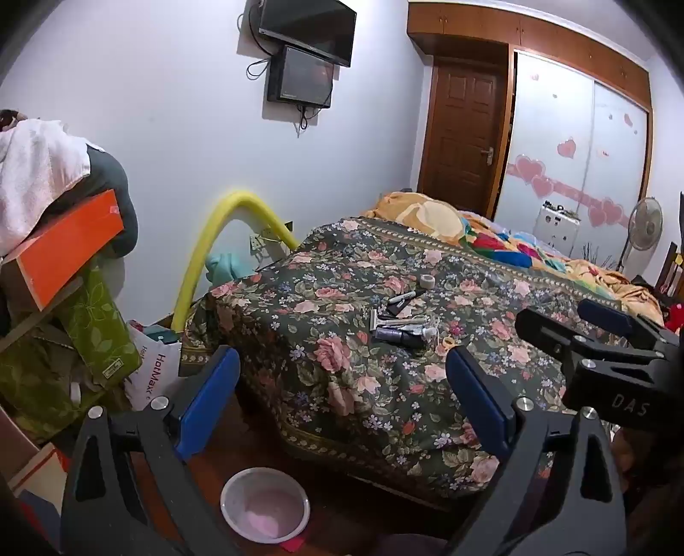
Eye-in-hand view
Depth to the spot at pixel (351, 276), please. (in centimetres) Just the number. 60.5
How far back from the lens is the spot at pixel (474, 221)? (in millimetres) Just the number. 1203
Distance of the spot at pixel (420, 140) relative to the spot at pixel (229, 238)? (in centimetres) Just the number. 253.4
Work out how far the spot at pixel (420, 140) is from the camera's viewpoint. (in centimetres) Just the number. 268.6
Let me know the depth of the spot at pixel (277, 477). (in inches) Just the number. 17.2
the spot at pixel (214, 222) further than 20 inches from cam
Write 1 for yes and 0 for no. 1
